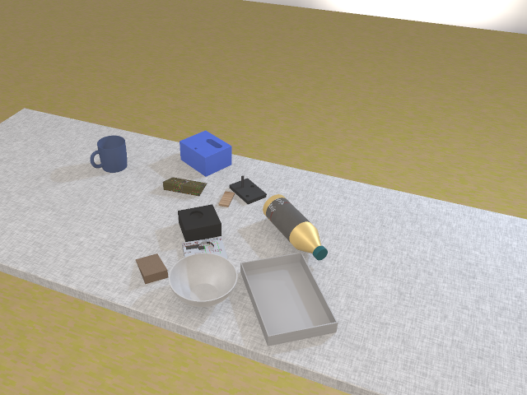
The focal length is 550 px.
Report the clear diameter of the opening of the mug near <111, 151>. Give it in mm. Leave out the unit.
71
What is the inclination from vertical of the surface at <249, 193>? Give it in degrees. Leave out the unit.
89
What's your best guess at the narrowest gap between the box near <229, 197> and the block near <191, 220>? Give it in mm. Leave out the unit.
44
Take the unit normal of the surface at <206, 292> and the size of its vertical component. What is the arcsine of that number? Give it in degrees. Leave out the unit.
90
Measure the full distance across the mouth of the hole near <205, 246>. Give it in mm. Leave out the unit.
37
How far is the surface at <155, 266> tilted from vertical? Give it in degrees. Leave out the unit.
75
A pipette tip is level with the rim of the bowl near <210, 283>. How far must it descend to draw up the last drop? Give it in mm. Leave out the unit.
49
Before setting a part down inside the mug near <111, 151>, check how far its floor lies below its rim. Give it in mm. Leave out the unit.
70
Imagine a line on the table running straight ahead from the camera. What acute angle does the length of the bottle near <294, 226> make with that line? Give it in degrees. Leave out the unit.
31
